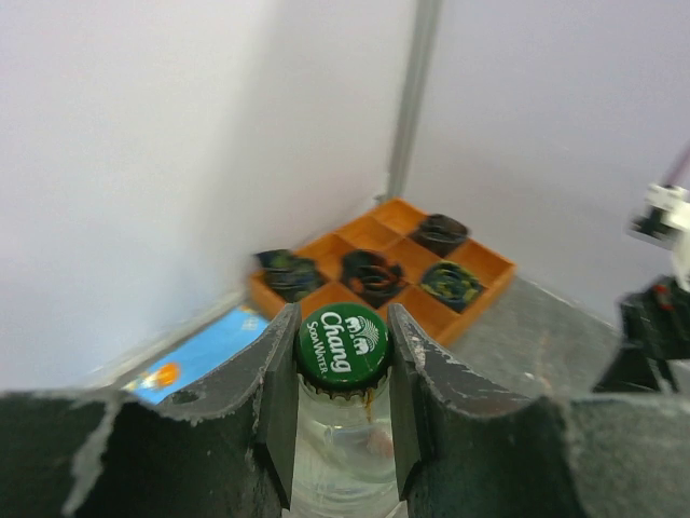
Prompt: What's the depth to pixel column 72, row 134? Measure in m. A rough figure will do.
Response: 0.37 metres

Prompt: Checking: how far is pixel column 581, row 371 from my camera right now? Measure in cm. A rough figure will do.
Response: 59 centimetres

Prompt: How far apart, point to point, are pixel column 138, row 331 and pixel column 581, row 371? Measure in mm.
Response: 602 millimetres

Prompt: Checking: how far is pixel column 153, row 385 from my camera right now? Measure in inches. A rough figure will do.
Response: 20 inches

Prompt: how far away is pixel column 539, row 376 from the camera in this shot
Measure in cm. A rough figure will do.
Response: 58 centimetres

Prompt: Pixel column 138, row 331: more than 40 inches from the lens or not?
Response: no

